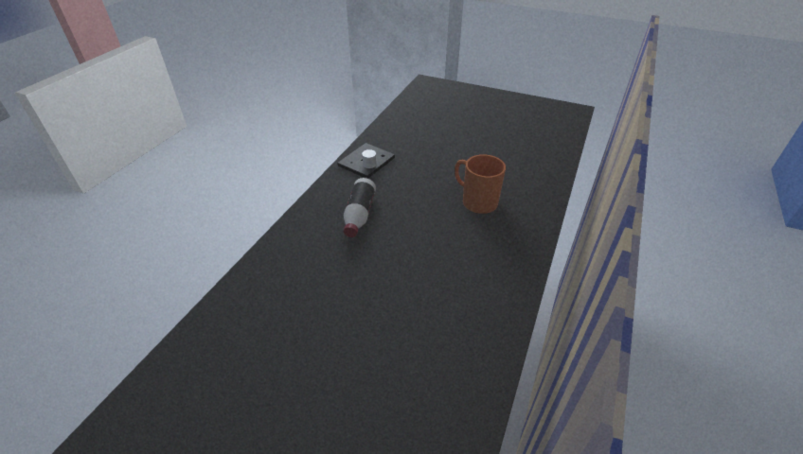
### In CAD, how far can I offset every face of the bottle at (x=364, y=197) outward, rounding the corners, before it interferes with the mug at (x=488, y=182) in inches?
7.7 inches

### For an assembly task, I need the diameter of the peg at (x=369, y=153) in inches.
1.4 inches

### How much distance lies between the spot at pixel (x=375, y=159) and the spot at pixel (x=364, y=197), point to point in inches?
7.2 inches

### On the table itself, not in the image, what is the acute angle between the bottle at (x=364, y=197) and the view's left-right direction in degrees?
82 degrees

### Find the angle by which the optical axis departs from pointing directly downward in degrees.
48 degrees

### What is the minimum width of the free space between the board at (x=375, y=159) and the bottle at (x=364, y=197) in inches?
2.7 inches

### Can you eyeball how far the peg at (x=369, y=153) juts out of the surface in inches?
1.3 inches

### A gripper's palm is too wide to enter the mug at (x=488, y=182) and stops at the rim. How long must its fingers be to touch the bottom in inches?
3.9 inches

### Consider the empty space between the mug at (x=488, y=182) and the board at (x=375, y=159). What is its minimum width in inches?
7.9 inches

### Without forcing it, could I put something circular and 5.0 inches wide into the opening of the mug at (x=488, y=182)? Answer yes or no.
No

